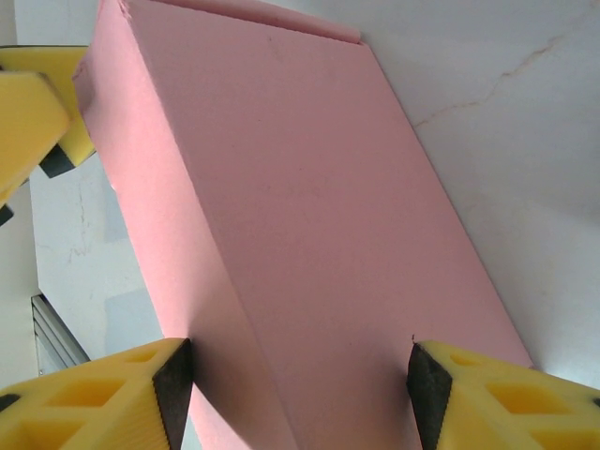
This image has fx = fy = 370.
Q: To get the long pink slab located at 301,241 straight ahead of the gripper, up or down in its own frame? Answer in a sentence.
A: It's up in the gripper's frame.
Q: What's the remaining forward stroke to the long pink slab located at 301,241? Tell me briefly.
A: 0.8cm.
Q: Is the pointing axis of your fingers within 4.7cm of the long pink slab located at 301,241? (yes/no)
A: yes
